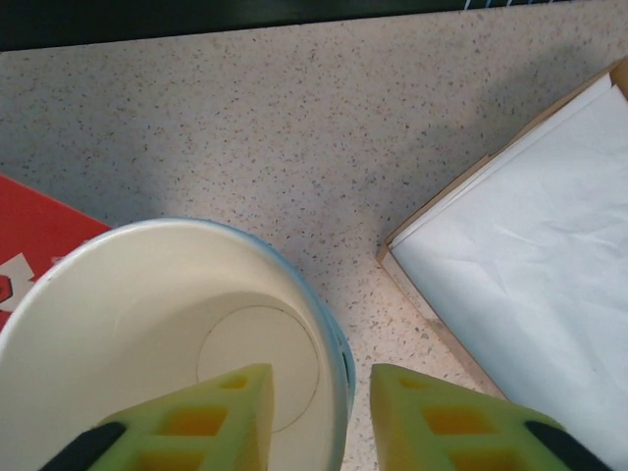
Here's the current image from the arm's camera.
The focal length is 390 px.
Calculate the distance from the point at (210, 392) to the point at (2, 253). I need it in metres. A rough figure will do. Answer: Approximately 0.15 m.
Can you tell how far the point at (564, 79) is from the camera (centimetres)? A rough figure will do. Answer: I'd say 32 cm.
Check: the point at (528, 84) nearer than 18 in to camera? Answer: yep
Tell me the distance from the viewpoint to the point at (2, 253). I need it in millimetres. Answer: Close to 164 mm.
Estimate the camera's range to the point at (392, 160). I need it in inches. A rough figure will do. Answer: I'd estimate 12 in.
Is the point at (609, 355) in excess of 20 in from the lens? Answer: nope
